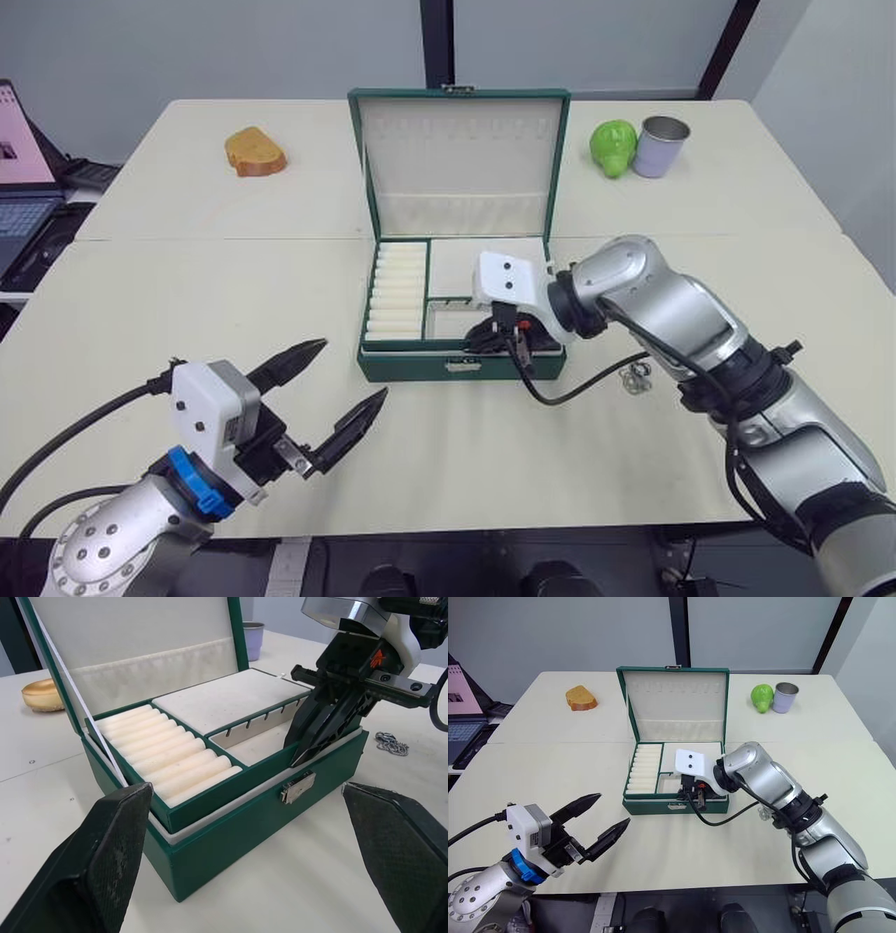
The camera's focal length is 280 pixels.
<question>Does the small metal clasp located at [297, 788] lie beyond 300 mm of the camera? Answer yes or no.</question>
<answer>No</answer>
<question>Give me the range from the camera to the spot at [106, 711]. Give it in millimetres. Leave out the unit.</question>
<answer>292</answer>
<question>Along the viewing direction, how far away is the spot at [396, 896], in millimetres? Leave out the unit.</question>
<answer>73</answer>
<question>What's the 3D distance the small metal clasp located at [297, 788] to the spot at [255, 776], in millimetres? Leave out the unit.</question>
<answer>42</answer>
<question>At what distance from the camera does the spot at [182, 752] appear, in millimetres? Leave out the unit.</question>
<answer>222</answer>
